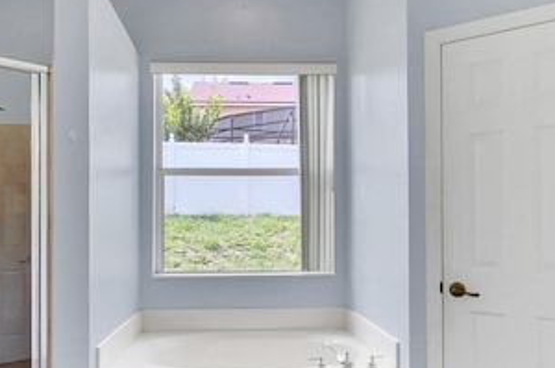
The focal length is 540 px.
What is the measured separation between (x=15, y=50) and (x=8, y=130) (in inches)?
64.5

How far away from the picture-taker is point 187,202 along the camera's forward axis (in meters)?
3.85

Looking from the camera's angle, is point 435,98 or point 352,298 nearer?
point 435,98

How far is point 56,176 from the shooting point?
240 cm

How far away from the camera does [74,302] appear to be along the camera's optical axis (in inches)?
94.0

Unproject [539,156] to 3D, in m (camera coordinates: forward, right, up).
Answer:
(2.30, 1.08, 0.11)

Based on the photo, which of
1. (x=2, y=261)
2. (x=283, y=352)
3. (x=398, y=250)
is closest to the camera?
(x=2, y=261)

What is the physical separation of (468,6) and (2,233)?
230cm

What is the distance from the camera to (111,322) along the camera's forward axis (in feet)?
9.39

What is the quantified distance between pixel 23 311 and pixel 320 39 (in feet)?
8.94

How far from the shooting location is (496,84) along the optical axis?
241cm

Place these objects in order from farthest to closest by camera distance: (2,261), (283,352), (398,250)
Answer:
(283,352), (398,250), (2,261)

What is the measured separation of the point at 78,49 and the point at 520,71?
1952mm

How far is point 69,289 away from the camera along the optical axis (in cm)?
237

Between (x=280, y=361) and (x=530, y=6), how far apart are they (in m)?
2.40

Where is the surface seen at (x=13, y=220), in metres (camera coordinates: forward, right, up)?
(2.31, -1.17, -0.17)

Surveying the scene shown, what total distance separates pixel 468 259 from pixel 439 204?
280 millimetres

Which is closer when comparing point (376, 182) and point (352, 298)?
point (376, 182)

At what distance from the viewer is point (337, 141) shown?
3902 mm

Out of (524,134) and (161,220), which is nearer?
(524,134)

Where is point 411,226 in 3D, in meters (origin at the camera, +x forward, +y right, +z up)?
(2.55, 0.62, -0.21)

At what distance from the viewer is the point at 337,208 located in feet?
12.8

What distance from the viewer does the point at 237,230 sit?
3857 millimetres
